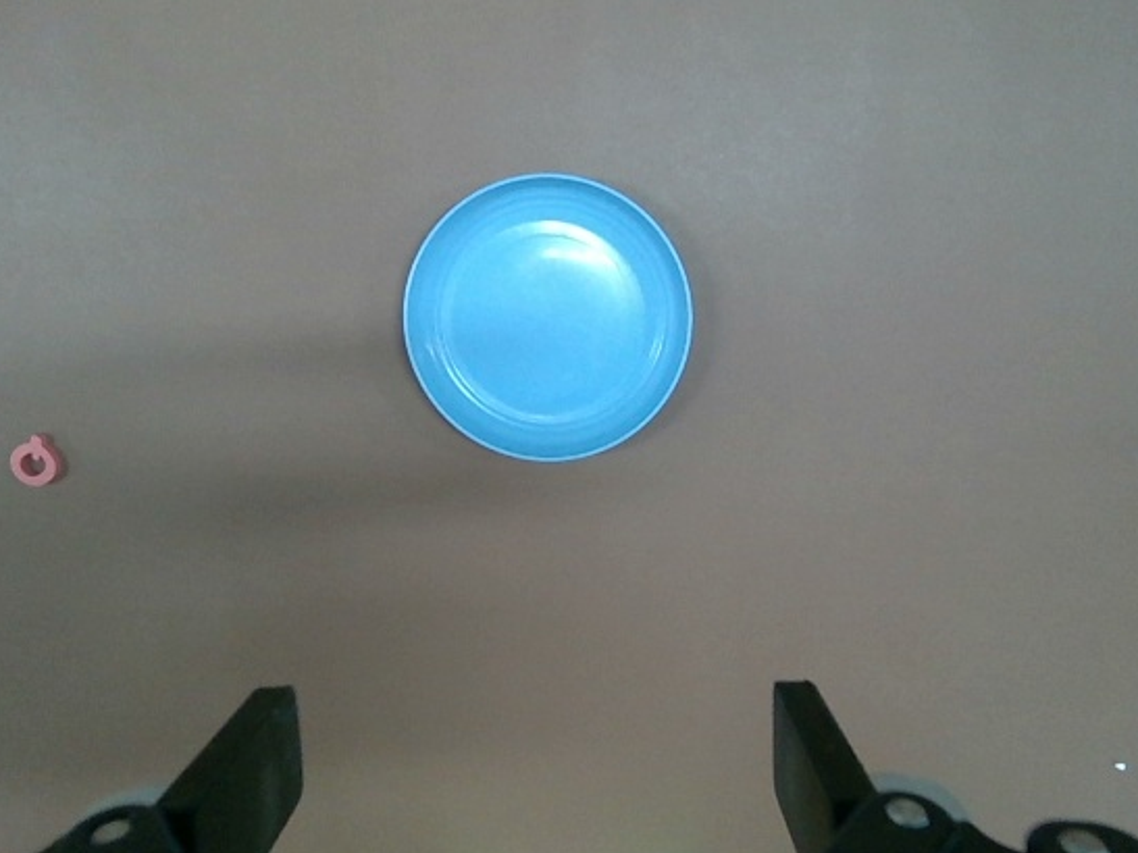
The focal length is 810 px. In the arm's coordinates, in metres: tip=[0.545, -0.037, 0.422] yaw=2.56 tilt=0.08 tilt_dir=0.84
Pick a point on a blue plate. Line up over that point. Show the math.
Blue plate: at (548, 308)
Spot straight below the gripper: (576, 368)
Gap right in the picture: about -0.019 m
Gap up in the picture: about 0.042 m
Picture right, in the arm's axes = (cos(yaw), sin(yaw)) = (cos(2.56), sin(2.56)) = (-0.836, 0.549)
Picture up, in the arm's axes = (-sin(yaw), cos(yaw)) = (-0.549, -0.836)
Move = gap right * picture right + gap up * picture up = -0.019 * (-0.836, 0.549) + 0.042 * (-0.549, -0.836) = (-0.007, -0.046) m
New position = tip + move = (0.545, -0.037) + (-0.007, -0.046) = (0.538, -0.083) m
Distance to move = sqrt((-0.007)^2 + (-0.046)^2) = 0.047 m
Lined up before moving (within 0.02 m)? 0.047 >= 0.02, so no
